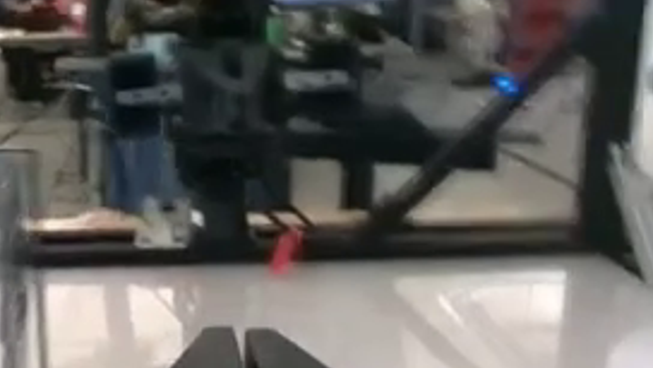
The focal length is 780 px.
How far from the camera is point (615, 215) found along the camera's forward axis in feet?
2.27

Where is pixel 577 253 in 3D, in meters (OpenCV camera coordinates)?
(0.178, 0.052, 0.612)

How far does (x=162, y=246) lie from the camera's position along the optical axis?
54.6 centimetres

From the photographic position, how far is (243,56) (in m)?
0.53

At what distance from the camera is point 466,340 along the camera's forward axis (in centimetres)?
47.4

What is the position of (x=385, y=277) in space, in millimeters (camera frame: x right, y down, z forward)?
(37, 64, 542)

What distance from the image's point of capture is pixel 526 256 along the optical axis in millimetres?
597

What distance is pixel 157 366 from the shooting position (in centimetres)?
41.3

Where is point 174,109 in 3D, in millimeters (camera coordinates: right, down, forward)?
(-106, -52, 533)

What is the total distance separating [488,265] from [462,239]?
0.162 ft

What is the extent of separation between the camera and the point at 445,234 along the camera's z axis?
62.6cm

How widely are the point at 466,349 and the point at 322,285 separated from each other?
0.11m

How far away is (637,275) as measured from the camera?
1.952 ft

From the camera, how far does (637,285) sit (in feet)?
1.84
